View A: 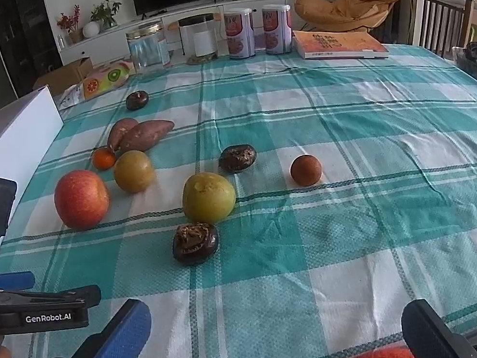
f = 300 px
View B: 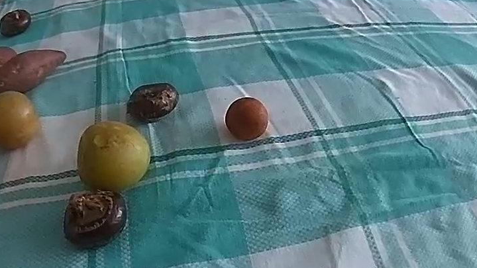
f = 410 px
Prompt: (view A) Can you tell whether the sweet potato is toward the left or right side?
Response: left

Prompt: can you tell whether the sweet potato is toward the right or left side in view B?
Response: left

